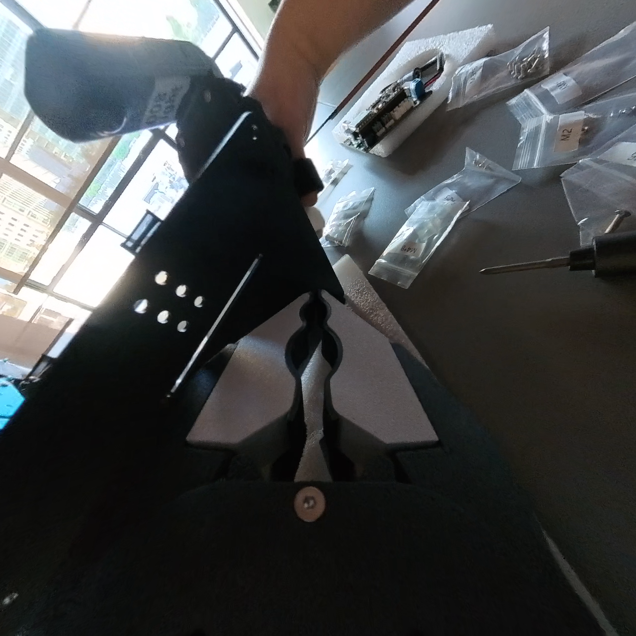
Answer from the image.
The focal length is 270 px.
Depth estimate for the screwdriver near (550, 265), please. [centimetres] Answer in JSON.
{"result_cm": 12}
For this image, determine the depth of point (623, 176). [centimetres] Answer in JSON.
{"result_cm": 12}
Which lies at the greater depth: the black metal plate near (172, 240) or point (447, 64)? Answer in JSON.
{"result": "point (447, 64)"}
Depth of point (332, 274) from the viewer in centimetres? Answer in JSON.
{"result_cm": 16}
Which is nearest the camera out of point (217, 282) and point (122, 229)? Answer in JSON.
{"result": "point (217, 282)"}
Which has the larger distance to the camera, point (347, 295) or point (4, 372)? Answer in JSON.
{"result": "point (4, 372)"}
